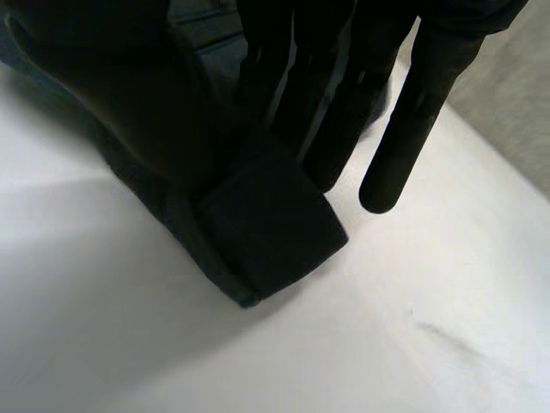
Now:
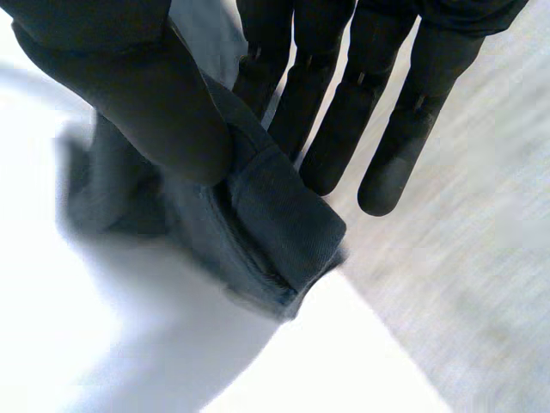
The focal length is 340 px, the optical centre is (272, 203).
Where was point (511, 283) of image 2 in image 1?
out of view
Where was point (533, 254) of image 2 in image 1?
out of view
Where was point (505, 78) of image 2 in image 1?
out of view
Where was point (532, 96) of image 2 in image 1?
out of view
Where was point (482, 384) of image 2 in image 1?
out of view
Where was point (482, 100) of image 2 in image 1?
out of view
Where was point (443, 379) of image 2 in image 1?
out of view
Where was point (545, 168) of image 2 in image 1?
out of view
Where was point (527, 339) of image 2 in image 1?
out of view
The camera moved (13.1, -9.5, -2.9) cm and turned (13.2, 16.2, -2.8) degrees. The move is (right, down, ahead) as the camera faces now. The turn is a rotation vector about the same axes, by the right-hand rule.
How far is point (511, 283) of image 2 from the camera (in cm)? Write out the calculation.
Match in image 1: out of view, so can't triangulate
Depth by eye: about 52.8 cm
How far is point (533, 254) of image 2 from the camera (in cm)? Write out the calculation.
Match in image 1: out of view, so can't triangulate
Depth by eye: about 51.7 cm
